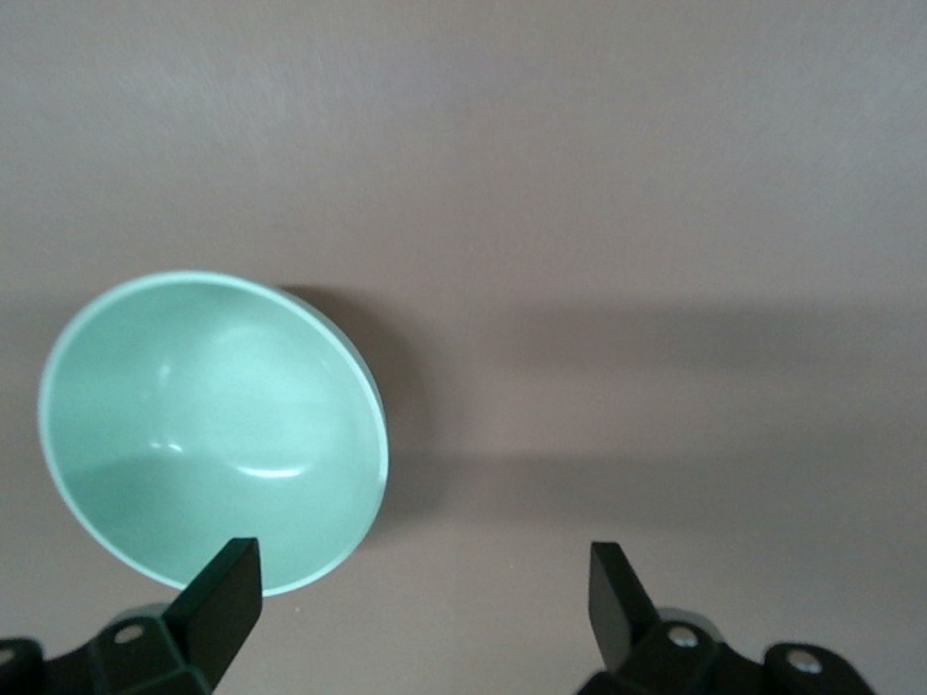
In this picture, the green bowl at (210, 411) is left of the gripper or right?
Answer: left
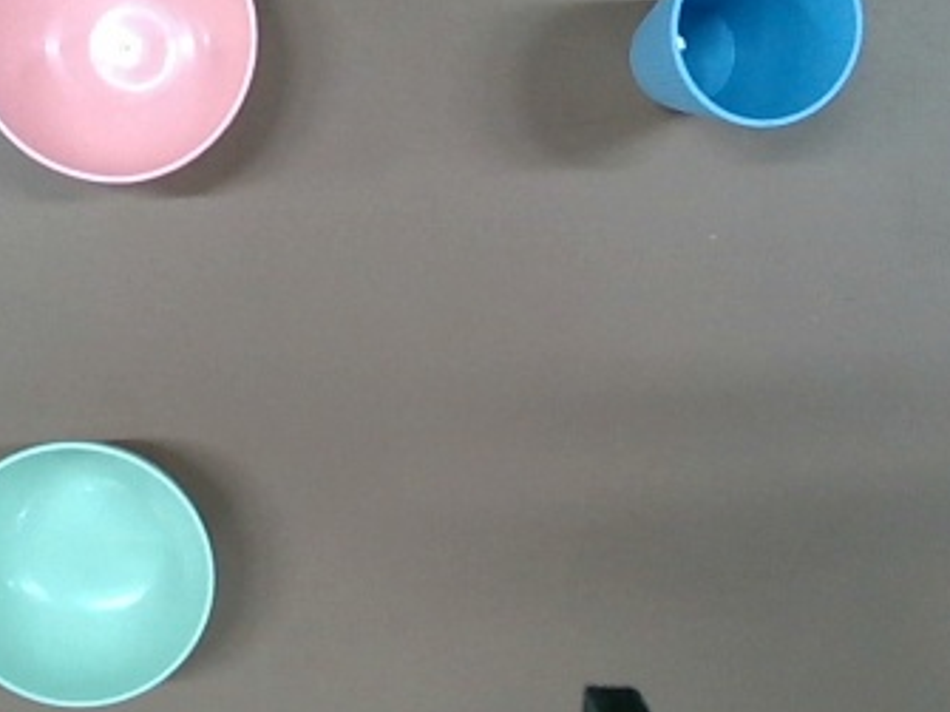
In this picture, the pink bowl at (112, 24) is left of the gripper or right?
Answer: left
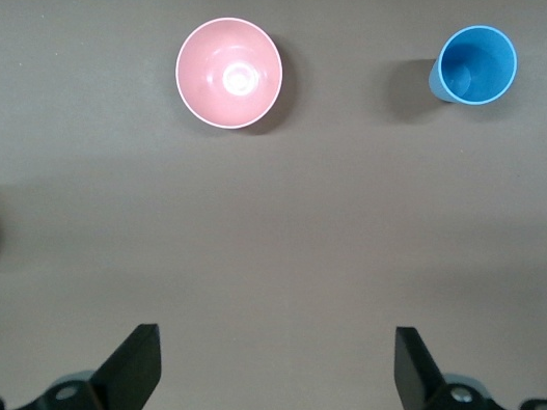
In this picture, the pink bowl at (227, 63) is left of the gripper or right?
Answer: left
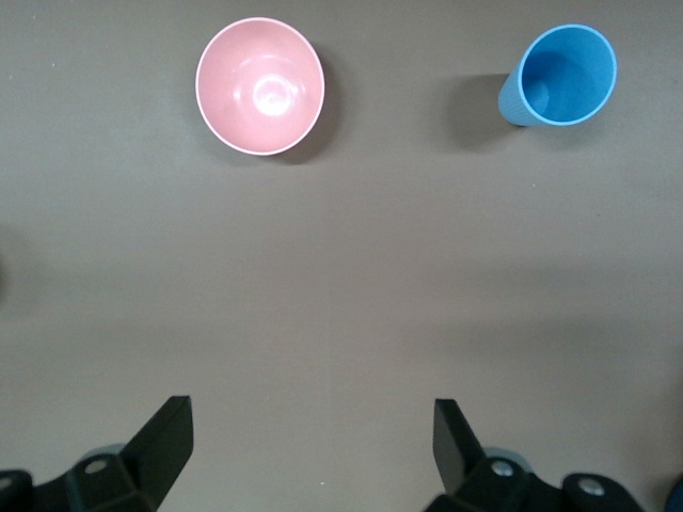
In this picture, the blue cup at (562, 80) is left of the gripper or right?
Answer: right
